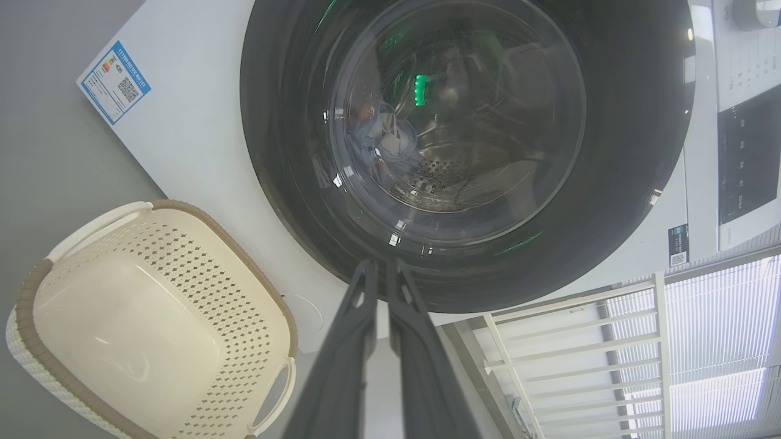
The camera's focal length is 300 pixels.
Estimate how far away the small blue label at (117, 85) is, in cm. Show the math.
True size ≈ 7.2 cm
Opposite edges: (97, 63), (135, 104)
Apparent size = √((135 - 97)² + (104 - 63)²) = 56 px
Depth = focal length · true size / apparent size = 300 · 7.2 / 56 = 38.6 cm
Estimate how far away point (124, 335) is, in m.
0.38
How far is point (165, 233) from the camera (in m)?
0.40
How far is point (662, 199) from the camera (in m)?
0.37
